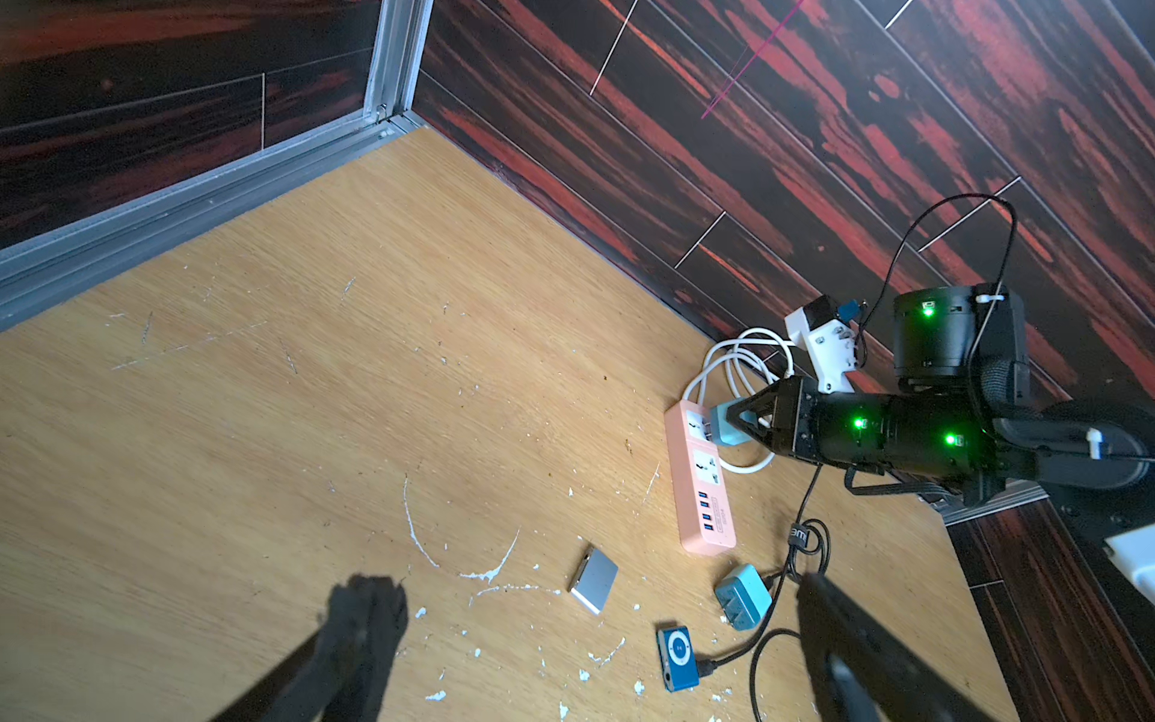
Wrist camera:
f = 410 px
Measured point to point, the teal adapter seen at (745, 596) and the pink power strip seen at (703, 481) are 10.4 centimeters apart.
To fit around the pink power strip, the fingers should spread 5.7 centimeters.
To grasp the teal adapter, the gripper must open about 4.8 centimeters.
